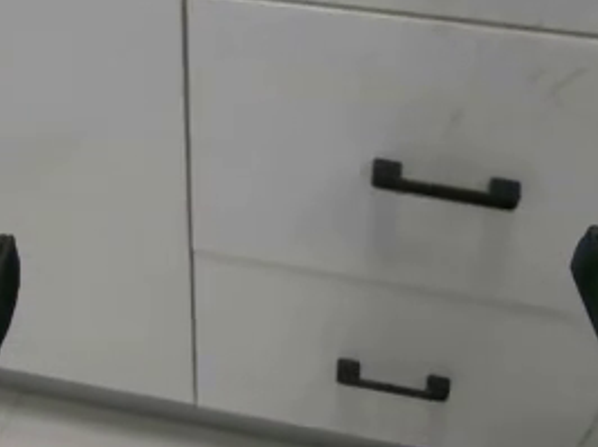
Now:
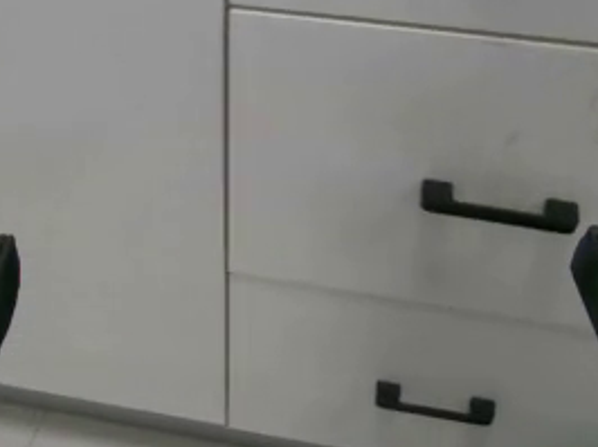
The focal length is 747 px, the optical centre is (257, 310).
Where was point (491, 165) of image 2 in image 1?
[437, 145]
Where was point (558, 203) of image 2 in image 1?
[502, 181]
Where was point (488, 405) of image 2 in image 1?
[444, 382]
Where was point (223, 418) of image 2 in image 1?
[192, 397]
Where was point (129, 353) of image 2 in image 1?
[101, 332]
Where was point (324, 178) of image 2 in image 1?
[282, 158]
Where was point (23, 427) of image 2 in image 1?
out of view
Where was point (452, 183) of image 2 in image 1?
[402, 162]
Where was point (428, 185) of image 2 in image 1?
[378, 164]
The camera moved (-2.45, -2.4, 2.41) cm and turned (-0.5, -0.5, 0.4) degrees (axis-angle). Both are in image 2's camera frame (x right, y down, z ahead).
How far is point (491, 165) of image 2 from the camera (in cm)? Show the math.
Match in image 1: (437, 145)
Lens distortion: small
With the camera's turn undone = (437, 145) rotated by (0.5, 0.5, -0.4) degrees = (443, 137)
Shift in x = 443 − 491 = -48 px
Pixels from centre = 443 − 257 = 186 px
Depth = (focal length × move right − pixels from centre × move ahead) ÷ shift = (747 × (-2.45) − 186 × 2.41) ÷ (-48) = (-1830.15 − 448.26) ÷ (-48) = -2278.41 ÷ (-48) = 47.5 cm
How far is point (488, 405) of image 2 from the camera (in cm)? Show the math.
Match in image 1: (444, 382)
Lens distortion: small
With the camera's turn undone = (444, 382) rotated by (0.5, 0.5, -0.4) degrees = (451, 374)
Shift in x = 451 − 488 = -37 px
Pixels from centre = 451 − 257 = 194 px
Depth = (focal length × move right − pixels from centre × move ahead) ÷ shift = (747 × (-2.45) − 194 × 2.41) ÷ (-37) = (-1830.15 − 467.54) ÷ (-37) = -2297.69 ÷ (-37) = 62.1 cm
